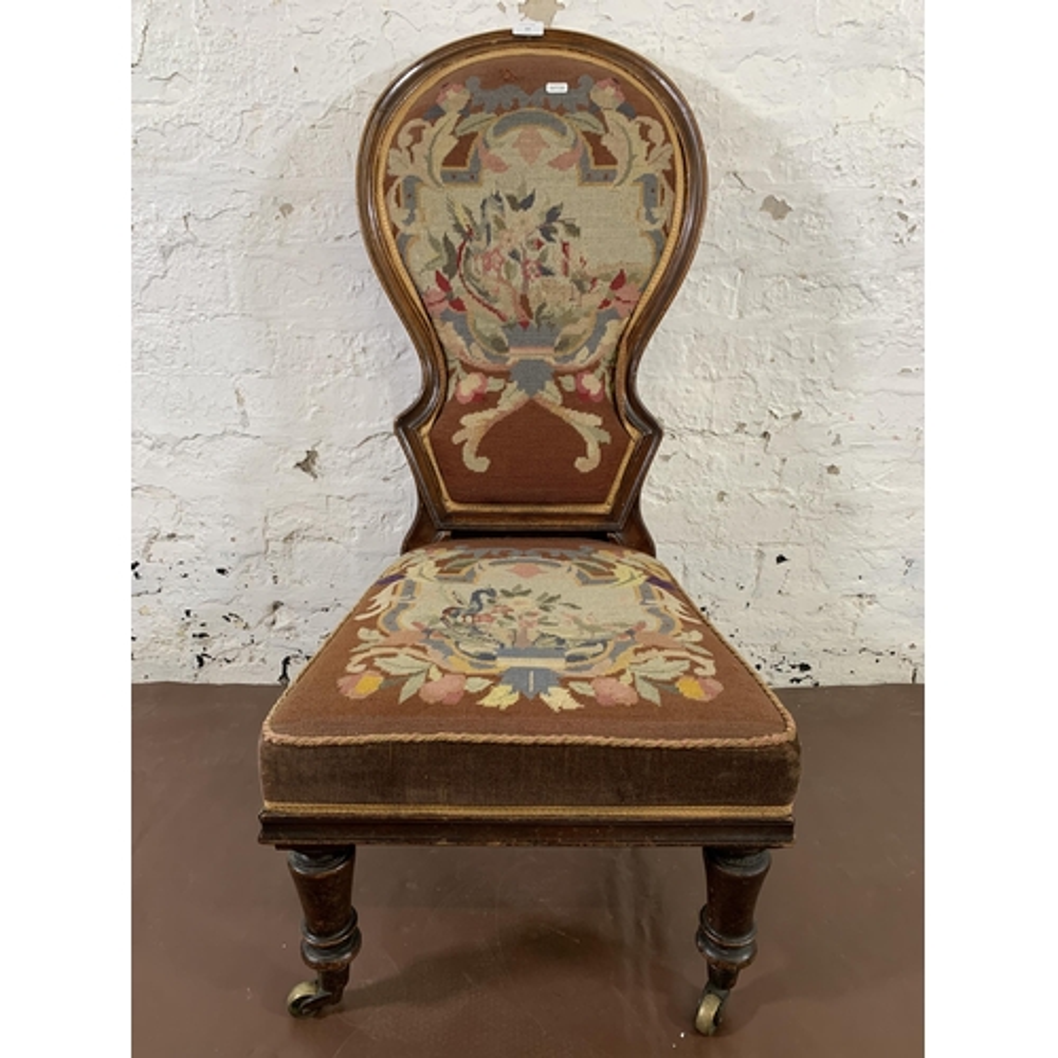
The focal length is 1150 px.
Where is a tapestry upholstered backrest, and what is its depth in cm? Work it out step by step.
Location: (532, 271)
Edges: (527, 530), (532, 39)
Size in pixels = sqrt((532 - 527)^2 + (530 - 39)^2) = 491 px
True size: about 56.8 cm
Depth = focal length * true size / size in pixels = 1150 * 56.8 / 491 = 133.0 cm
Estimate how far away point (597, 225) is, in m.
1.32
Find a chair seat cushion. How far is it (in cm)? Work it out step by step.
Location: (527, 695)
Edges: (286, 690), (773, 695)
Size in pixels = sqrt((773 - 286)^2 + (695 - 690)^2) = 487 px
True size: about 42.6 cm
Depth = focal length * true size / size in pixels = 1150 * 42.6 / 487 = 100.6 cm
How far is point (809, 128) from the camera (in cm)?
150.1
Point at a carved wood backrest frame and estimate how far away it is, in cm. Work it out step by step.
Location: (633, 335)
Edges: (527, 530), (536, 39)
Size in pixels = sqrt((536 - 527)^2 + (530 - 39)^2) = 491 px
True size: about 57.3 cm
Depth = focal length * true size / size in pixels = 1150 * 57.3 / 491 = 134.2 cm
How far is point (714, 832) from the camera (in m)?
1.01
